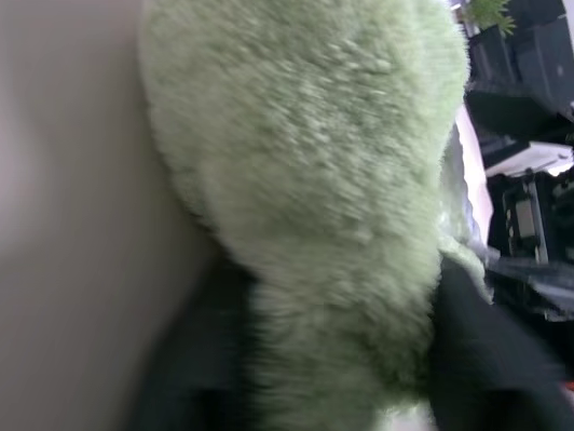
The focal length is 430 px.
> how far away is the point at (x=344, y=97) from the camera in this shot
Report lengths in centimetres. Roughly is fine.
6 cm
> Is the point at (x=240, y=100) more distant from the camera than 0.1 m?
no
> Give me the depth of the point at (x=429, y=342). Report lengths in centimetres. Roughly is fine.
7 cm
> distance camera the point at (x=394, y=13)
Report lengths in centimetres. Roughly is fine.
7 cm
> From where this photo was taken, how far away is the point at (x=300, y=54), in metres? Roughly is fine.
0.06 m
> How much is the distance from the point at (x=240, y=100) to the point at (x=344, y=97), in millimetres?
16 mm
